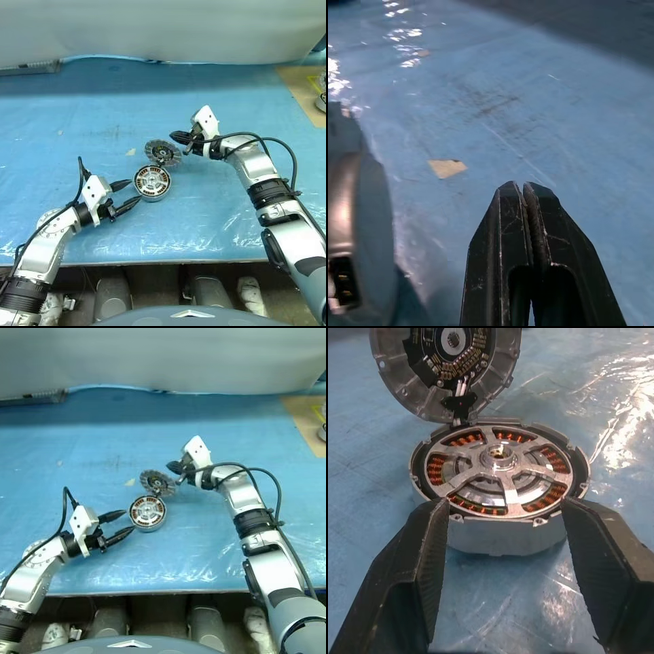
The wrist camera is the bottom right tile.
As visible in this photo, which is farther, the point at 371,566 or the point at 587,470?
the point at 587,470

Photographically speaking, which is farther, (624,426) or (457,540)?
(624,426)

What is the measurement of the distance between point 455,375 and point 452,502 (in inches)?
3.23

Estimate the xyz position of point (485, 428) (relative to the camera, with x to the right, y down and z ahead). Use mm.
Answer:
(-4, -39, 167)

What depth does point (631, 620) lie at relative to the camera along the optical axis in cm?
6.5

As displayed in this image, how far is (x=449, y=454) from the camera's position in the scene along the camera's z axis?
14.9 centimetres

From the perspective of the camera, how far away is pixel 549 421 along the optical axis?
0.815ft

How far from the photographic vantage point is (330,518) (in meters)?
0.150

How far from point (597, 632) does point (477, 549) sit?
0.062 meters

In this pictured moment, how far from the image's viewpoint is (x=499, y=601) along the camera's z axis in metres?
0.121

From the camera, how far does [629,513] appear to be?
0.549ft

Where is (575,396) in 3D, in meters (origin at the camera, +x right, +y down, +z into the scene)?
(0.091, -0.102, 0.291)

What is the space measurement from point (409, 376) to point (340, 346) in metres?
0.362

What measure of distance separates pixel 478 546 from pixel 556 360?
1.140 feet

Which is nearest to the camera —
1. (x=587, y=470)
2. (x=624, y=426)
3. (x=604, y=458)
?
(x=587, y=470)

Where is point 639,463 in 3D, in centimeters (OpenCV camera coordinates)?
(11.2, -2.1, 20.6)

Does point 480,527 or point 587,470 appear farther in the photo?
point 587,470

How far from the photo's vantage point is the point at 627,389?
12.28 inches

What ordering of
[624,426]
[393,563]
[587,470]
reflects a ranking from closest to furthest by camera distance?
[393,563]
[587,470]
[624,426]

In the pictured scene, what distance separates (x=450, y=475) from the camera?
0.138 meters

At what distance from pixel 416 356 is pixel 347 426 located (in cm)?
12.3

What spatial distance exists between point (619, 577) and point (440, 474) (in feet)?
0.317

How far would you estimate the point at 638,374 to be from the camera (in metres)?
0.350
